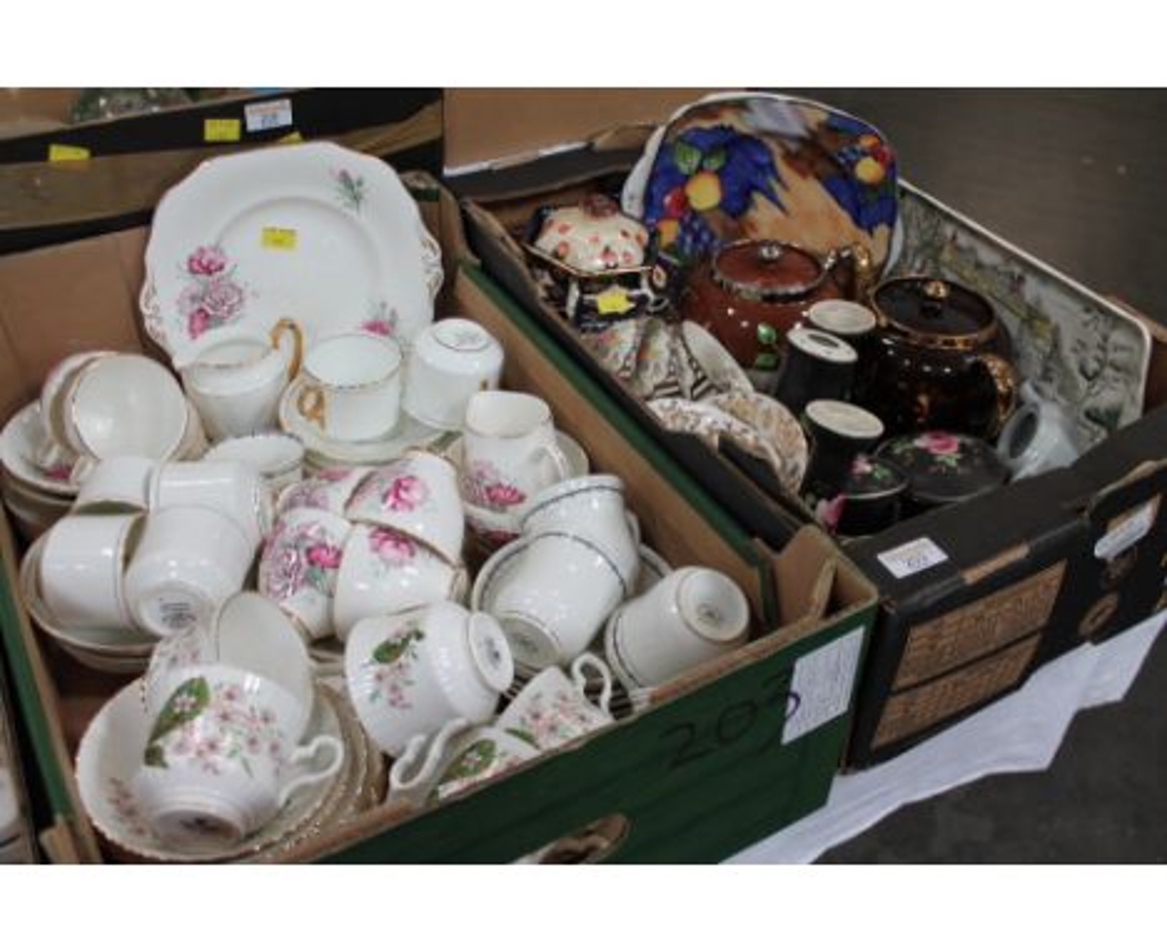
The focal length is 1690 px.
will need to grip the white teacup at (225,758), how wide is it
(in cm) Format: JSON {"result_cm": 9}
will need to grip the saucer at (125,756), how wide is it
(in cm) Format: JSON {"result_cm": 15}
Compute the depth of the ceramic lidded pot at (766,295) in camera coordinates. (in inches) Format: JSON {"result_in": 51}
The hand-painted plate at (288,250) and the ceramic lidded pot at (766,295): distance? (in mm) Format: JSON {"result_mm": 372}
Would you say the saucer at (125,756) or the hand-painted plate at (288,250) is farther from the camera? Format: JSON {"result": "hand-painted plate"}
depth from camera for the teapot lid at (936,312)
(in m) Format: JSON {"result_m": 1.26}
